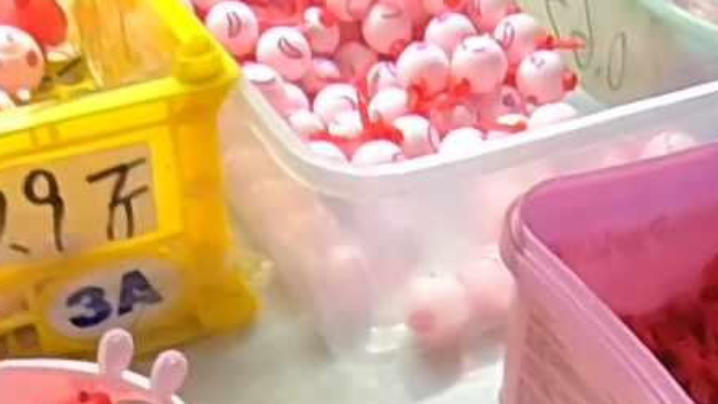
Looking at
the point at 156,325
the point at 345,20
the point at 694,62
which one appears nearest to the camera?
the point at 156,325

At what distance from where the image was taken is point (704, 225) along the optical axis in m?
0.44

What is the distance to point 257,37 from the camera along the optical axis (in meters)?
0.60

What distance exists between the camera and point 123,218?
0.41 metres

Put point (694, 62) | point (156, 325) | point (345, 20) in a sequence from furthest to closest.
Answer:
point (345, 20)
point (694, 62)
point (156, 325)

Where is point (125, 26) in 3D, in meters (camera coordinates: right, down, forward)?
(-0.135, -0.100, 0.545)

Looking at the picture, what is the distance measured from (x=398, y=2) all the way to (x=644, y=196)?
273 mm

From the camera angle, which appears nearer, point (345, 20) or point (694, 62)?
point (694, 62)

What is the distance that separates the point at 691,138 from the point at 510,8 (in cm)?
18.2

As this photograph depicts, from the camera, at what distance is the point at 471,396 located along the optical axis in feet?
1.42

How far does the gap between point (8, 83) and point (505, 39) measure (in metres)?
0.32

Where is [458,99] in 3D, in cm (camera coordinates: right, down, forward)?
(6.4, -6.4, 58.1)

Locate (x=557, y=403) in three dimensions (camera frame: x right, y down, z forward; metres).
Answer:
(0.083, 0.084, 0.372)

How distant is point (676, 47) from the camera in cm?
51.5

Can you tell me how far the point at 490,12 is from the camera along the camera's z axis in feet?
2.05

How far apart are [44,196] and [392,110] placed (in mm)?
249

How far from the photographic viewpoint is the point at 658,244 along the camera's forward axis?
430 millimetres

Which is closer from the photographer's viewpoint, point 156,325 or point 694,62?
point 156,325

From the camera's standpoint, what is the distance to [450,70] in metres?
0.59

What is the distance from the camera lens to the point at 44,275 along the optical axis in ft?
1.35

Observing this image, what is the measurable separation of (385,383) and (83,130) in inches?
7.14

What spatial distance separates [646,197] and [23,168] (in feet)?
0.90
